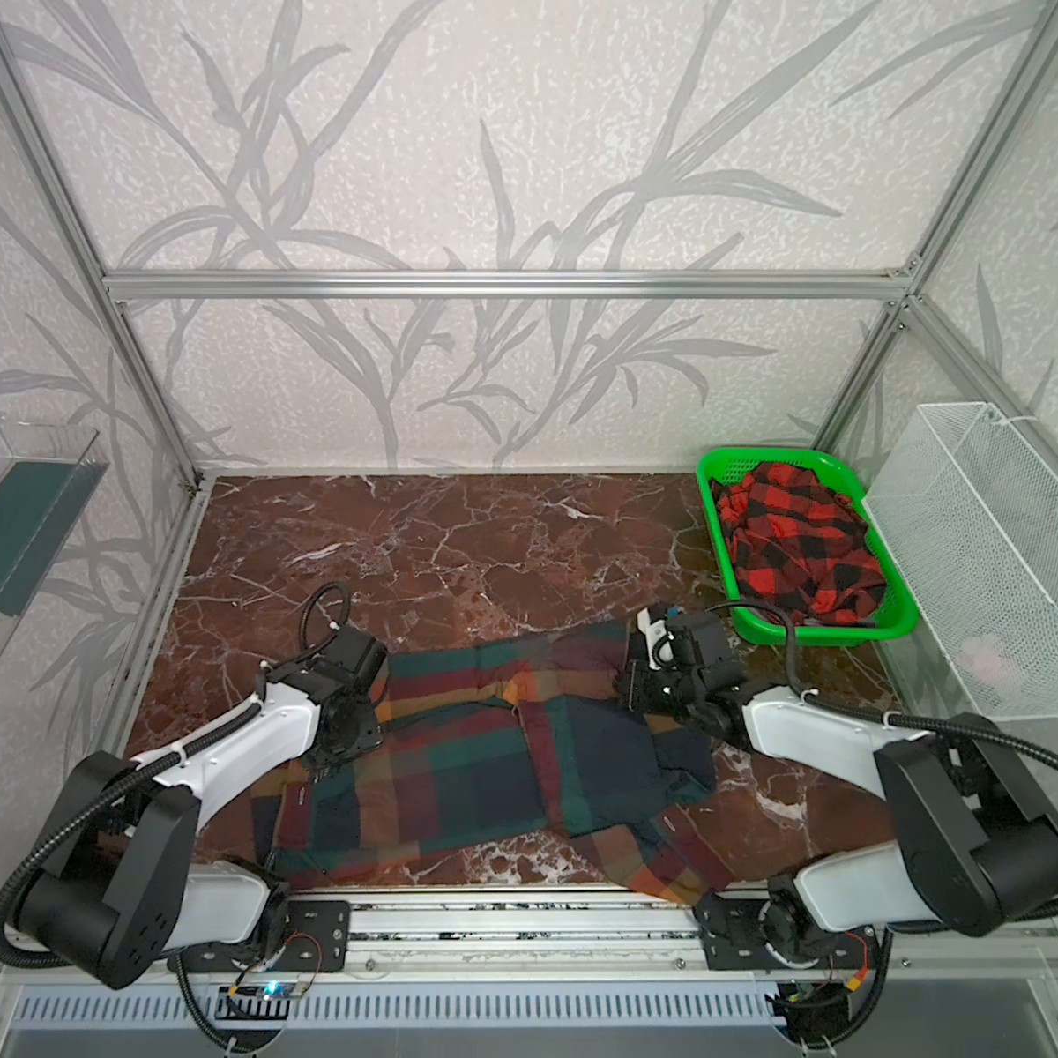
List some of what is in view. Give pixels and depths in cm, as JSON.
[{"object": "multicolour plaid shirt", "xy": [485, 736], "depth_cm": 88.0}, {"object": "green plastic basket", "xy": [897, 616], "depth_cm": 95.0}, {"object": "pink object in basket", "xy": [985, 659], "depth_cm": 75.6}, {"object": "aluminium front rail", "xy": [485, 933], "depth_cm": 77.2}, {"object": "red black plaid shirt", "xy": [798, 545], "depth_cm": 103.1}, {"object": "white wire mesh basket", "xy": [1006, 607], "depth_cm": 80.7}]
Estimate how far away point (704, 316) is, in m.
1.047
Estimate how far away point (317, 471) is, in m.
1.279
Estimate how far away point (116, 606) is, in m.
1.051
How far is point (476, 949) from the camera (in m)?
0.752
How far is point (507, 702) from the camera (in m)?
0.918
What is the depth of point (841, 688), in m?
0.968
